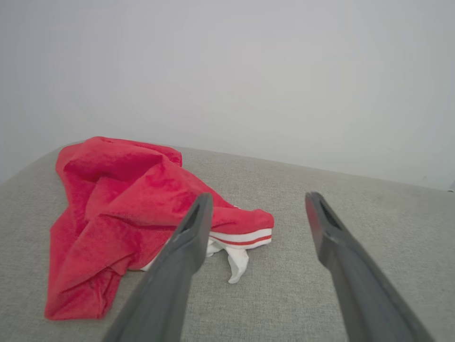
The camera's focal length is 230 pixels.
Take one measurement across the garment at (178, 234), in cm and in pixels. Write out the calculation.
Physical size ≈ 23.3 cm
Edge pixels: (52, 226), (269, 241)
Size in pixels = √((269 − 52)² + (241 − 226)²) = 218 px
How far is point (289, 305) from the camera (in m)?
0.218
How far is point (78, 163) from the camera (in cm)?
22.2
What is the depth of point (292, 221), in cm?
31.5
